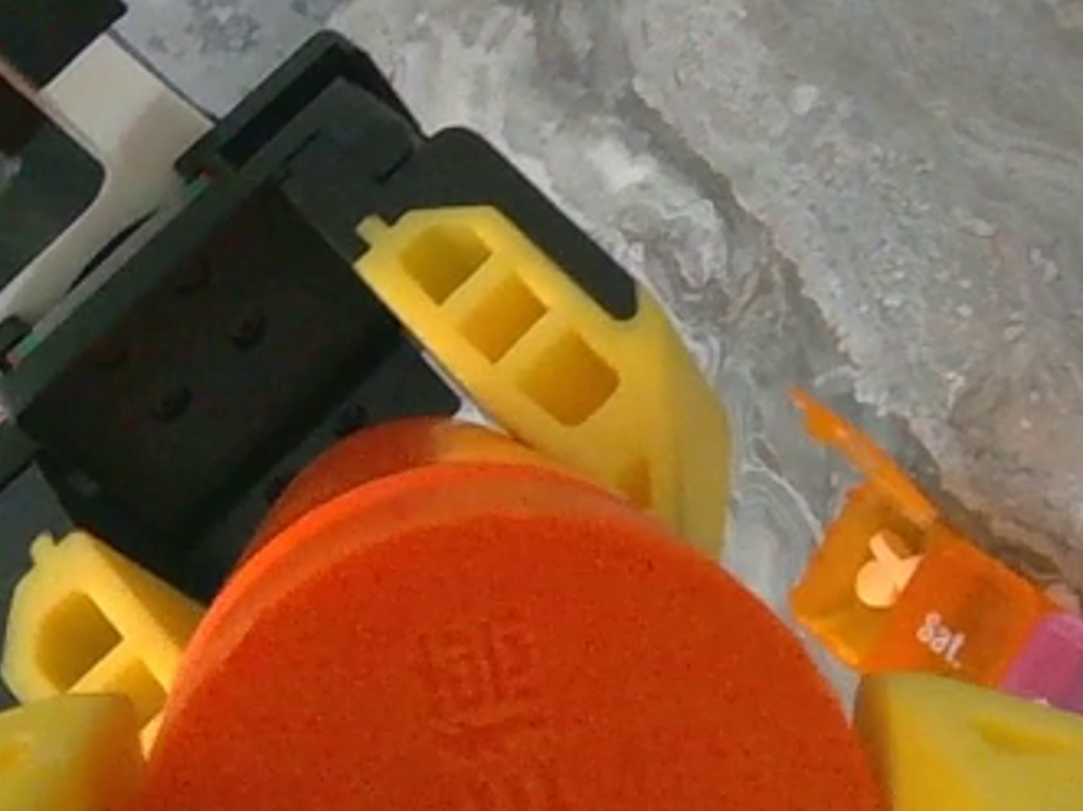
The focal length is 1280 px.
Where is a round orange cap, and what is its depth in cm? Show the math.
Position in the image: (512, 783)
Edges: (158, 730), (852, 730)
Apparent size = 852 - 158 = 694 px
Physical size ≈ 4.4 cm
Distance = focal length * physical size / apparent size = 1280 * 4.4 / 694 = 8.1 cm
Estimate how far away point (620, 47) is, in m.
0.489
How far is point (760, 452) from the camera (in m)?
0.365
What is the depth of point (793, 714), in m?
0.081
